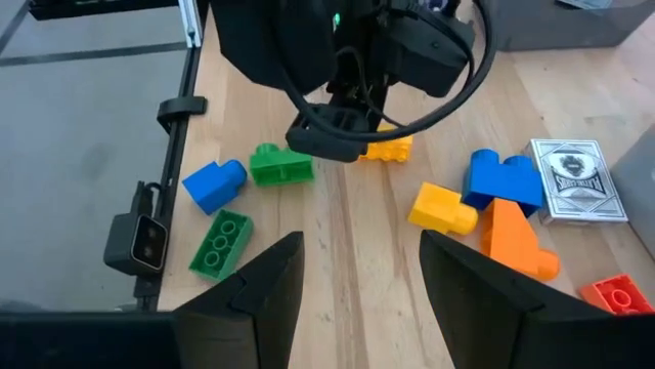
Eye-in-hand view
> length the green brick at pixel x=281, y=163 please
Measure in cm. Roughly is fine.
6
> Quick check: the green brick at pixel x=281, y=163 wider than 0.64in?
Yep
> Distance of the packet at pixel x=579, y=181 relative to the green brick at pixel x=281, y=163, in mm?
290
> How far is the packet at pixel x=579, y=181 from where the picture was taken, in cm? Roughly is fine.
32
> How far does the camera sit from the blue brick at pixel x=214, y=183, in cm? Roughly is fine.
32
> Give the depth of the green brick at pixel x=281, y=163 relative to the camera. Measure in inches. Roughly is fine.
13
